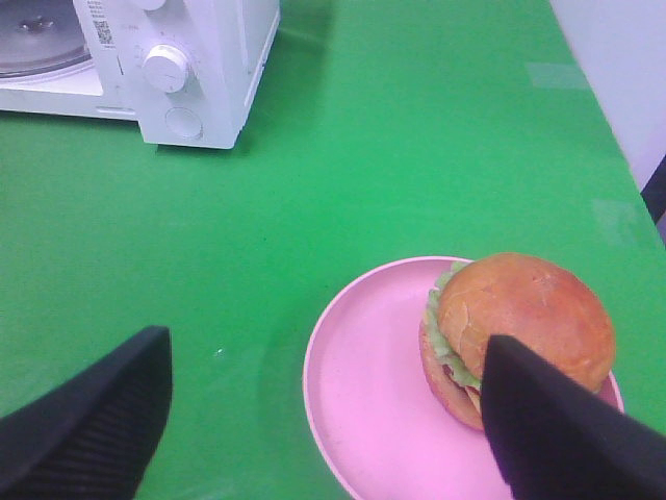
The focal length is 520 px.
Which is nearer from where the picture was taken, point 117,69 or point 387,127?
point 117,69

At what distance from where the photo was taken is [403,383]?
0.38 m

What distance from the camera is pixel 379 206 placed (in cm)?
49.4

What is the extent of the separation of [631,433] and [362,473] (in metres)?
0.28

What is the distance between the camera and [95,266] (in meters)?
0.44

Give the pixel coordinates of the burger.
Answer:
(517, 333)

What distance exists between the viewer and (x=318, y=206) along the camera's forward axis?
0.49 meters

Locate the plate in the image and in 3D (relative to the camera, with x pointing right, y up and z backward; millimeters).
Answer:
[385,396], at (37, -118, -372)

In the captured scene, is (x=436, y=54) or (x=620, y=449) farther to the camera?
(x=436, y=54)

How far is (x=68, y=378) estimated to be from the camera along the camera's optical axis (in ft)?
1.24

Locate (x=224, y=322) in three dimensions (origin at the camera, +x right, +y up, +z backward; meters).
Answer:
(-0.086, -0.072, -0.410)

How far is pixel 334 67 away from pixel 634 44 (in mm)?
330

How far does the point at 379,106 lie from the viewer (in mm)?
594

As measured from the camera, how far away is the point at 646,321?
0.42 meters

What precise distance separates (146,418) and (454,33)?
0.70 meters

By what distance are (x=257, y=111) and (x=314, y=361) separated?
12.51 inches

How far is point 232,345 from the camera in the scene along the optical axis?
15.64 inches

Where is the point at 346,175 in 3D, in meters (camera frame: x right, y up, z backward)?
(0.013, 0.056, -0.520)

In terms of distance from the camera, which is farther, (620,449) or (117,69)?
(117,69)
